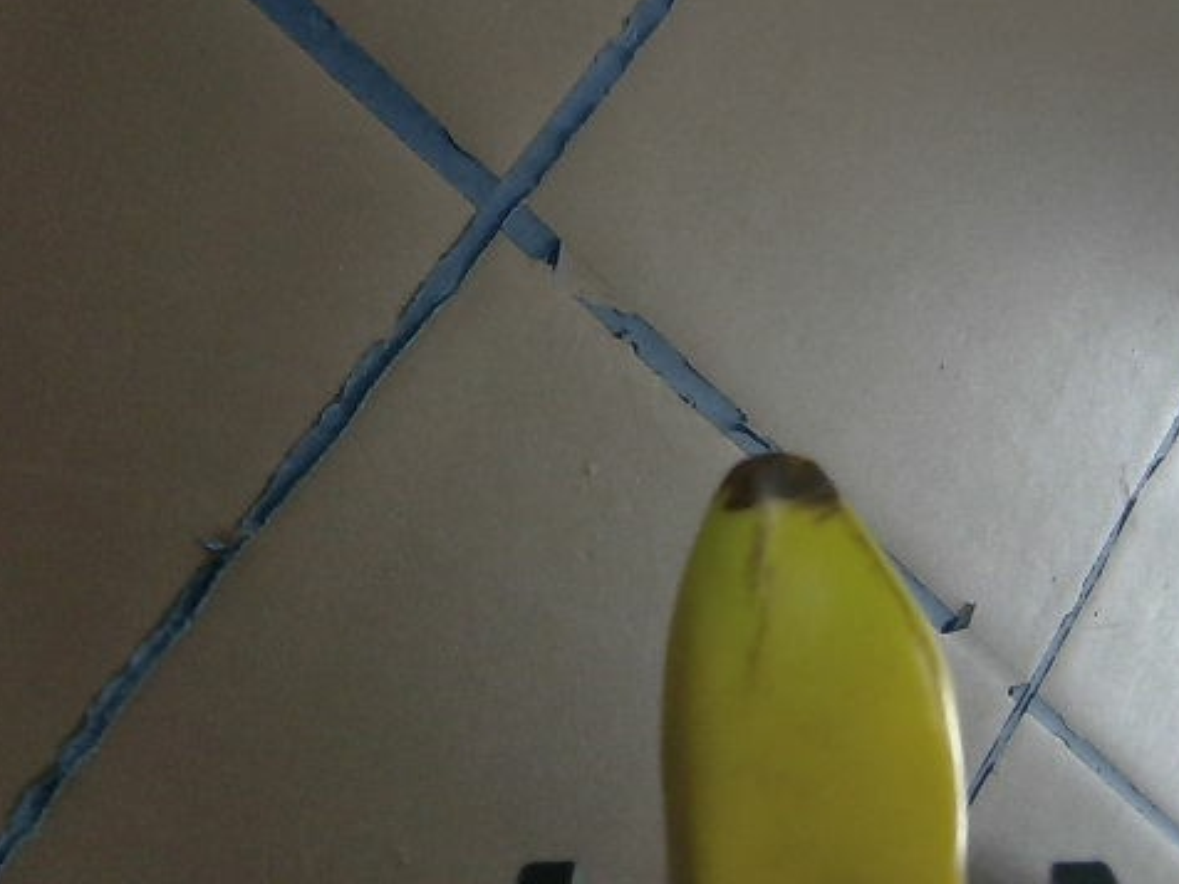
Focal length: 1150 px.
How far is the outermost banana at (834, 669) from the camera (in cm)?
17.0
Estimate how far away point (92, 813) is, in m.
0.276
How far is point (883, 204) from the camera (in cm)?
41.5
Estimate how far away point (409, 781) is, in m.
0.335
